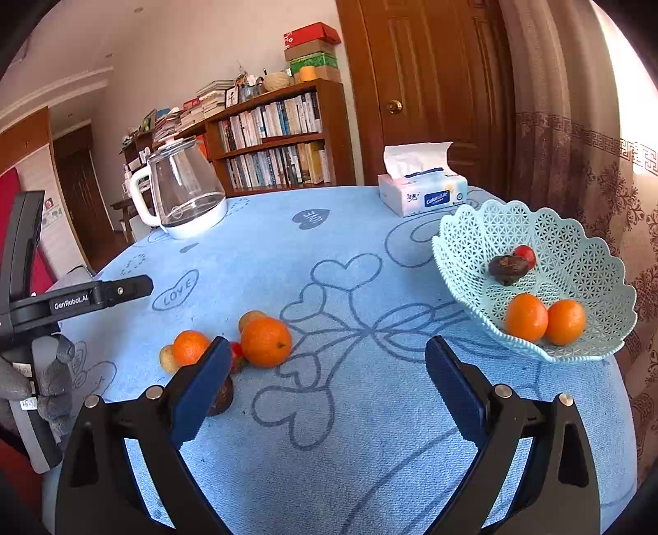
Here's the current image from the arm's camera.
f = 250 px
Distance of the spot at pixel (361, 112) from the lens?
Answer:
108.7 centimeters
Distance of the spot at pixel (446, 217) from the lens?
Answer:
22.0 centimeters
Distance of the spot at pixel (520, 296) from the lens?
Answer:
15.3 centimeters
Distance of the spot at pixel (355, 424) from the lens?
Answer:
13.7 centimeters
Distance of the spot at pixel (349, 448) from the lens?
Answer:
12.4 centimeters
Distance of the spot at pixel (411, 139) from the lens?
Answer:
106.0 centimeters
Based on this photo, what's the distance between the spot at pixel (411, 139) and the spot at pixel (355, 424)?
Answer:
124.0 centimeters
How far away from the viewer does the spot at pixel (272, 177) sit?
Answer:
134.3 centimeters
